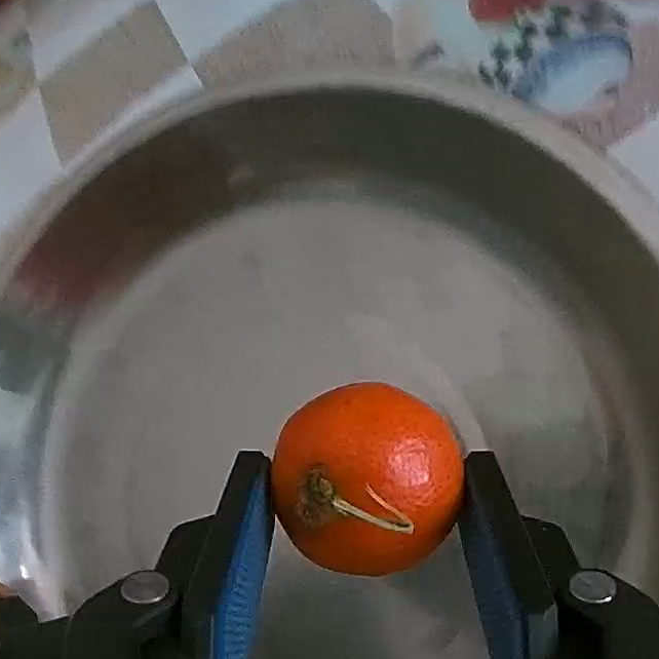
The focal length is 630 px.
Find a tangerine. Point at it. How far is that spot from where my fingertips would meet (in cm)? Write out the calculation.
Where the fingertips would meet: pixel (365, 482), depth ≈ 12.9 cm
Tangerine: pixel (369, 478), depth ≈ 10.3 cm
Ahead = object depth - fingertip depth = 10.3 - 12.9 = -2.6 cm
Right of the fingertips ≈ 0.0 cm
Down from the fingertips ≈ -0.8 cm
Distance = √(ahead² + right² + down²) = √((-2.6)² + 0.0² + (-0.8)²) = 2.7 cm
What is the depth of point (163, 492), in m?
0.180
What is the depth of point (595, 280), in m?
0.141
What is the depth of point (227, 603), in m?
0.077
